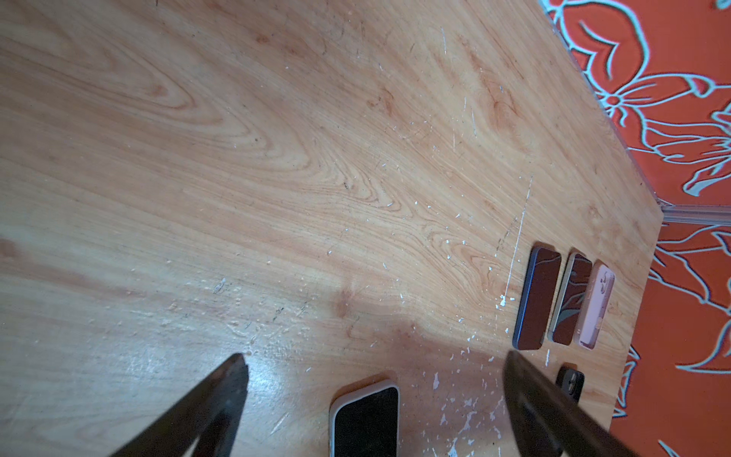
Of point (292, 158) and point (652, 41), point (292, 158) is lower.
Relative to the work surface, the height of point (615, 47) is 1.3 inches.
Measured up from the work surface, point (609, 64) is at 0.7 inches.
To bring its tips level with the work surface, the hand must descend 5.5 inches.
